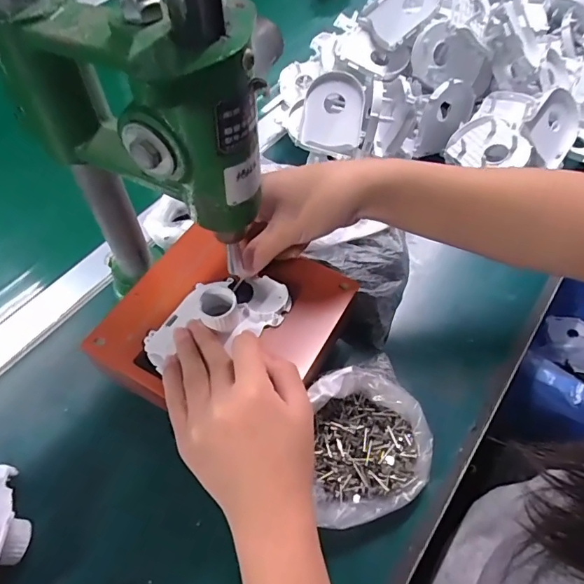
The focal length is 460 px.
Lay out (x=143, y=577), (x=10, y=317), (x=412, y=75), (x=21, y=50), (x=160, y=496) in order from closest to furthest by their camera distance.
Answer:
(x=21, y=50), (x=143, y=577), (x=160, y=496), (x=10, y=317), (x=412, y=75)

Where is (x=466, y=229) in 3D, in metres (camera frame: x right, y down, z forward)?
(0.129, -0.046, 0.338)

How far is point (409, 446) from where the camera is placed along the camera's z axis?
13.22 inches

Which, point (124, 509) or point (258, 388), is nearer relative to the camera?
point (258, 388)

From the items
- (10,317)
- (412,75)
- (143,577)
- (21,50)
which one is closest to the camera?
(21,50)

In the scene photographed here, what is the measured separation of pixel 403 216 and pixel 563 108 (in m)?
0.308

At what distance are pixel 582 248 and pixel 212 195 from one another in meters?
0.264

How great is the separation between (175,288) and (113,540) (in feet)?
0.599

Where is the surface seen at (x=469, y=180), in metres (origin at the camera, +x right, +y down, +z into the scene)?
(0.124, -0.078, 0.320)

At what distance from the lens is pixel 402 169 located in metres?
0.308

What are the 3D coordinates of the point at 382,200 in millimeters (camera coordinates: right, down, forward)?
(62, -63, 315)

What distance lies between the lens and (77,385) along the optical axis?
393mm

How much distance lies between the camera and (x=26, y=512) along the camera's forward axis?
320mm

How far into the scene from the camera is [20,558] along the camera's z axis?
0.989 ft

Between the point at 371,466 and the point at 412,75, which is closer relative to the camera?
the point at 371,466

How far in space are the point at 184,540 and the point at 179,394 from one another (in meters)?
0.113

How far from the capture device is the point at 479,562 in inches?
16.19

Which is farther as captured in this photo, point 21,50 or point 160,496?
point 160,496

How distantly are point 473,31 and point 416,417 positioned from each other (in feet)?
1.356

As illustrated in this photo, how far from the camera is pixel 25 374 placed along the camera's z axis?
399 millimetres

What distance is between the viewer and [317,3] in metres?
0.755

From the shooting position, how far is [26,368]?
402 mm

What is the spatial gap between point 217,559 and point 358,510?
10.3 centimetres
